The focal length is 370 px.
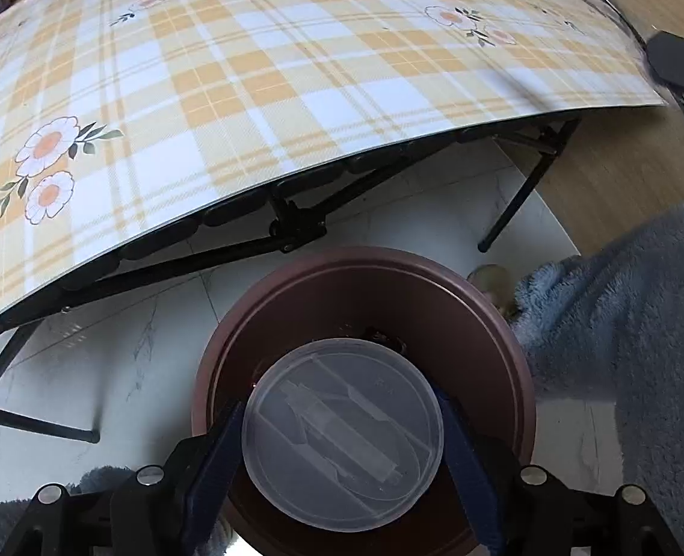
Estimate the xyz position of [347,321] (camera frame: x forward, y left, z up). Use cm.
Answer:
(38.4, -0.6, -4.5)

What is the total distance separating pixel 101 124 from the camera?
0.134 m

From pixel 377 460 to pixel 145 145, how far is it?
0.493 feet

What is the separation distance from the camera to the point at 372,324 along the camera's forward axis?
1.281 feet

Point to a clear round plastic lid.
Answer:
(343, 425)

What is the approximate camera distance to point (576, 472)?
0.568 meters

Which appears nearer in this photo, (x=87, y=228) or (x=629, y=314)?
(x=87, y=228)

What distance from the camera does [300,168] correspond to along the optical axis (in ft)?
0.428

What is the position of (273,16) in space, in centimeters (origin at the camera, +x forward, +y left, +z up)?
(18.6, 4.2, 16.4)

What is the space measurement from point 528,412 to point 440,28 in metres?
0.289

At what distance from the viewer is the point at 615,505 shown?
55 mm

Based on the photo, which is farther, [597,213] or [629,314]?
[597,213]

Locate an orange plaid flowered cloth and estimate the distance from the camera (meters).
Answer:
(223, 58), 0.160 meters

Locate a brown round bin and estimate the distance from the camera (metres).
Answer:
[500,340], 0.281 metres

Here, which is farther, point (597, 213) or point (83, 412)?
point (597, 213)

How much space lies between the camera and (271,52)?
165 mm

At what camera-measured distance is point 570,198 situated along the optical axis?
0.733 m

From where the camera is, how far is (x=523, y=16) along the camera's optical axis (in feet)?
0.834

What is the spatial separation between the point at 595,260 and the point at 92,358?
760 millimetres

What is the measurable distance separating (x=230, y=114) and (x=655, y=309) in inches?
11.99
